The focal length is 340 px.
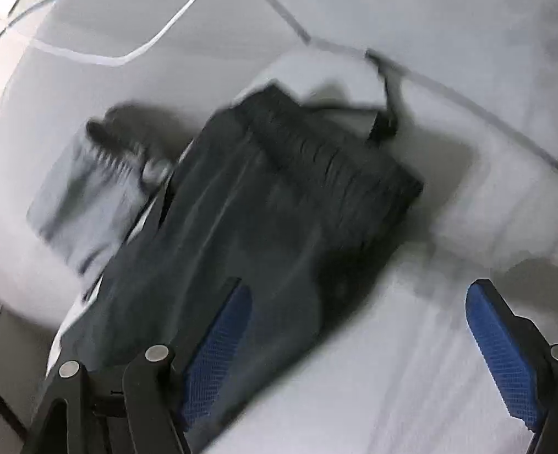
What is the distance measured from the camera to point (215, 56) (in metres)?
0.546

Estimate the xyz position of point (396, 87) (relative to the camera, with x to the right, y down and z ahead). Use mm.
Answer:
(103, -127, 277)

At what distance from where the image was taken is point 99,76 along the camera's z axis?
0.533 meters

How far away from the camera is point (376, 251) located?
0.700ft

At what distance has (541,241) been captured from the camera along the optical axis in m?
0.138

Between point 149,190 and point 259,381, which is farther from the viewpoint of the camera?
point 149,190

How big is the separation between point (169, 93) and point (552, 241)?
2.002ft

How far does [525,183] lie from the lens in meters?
0.157

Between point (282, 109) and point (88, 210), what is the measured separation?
0.500 meters

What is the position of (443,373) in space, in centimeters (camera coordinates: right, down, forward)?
(7.9, 7.7, 14.8)

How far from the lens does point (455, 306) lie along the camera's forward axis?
16.0cm

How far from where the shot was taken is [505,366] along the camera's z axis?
7.1 cm

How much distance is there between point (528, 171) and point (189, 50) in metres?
0.563

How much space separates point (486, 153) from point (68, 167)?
64.9cm

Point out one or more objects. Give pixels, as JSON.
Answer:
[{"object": "dark pants", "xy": [266, 215]}]

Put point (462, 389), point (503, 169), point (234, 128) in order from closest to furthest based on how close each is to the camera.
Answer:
point (462, 389) → point (503, 169) → point (234, 128)

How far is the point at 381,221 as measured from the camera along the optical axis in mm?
193

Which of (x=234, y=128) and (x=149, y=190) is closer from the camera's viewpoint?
(x=234, y=128)
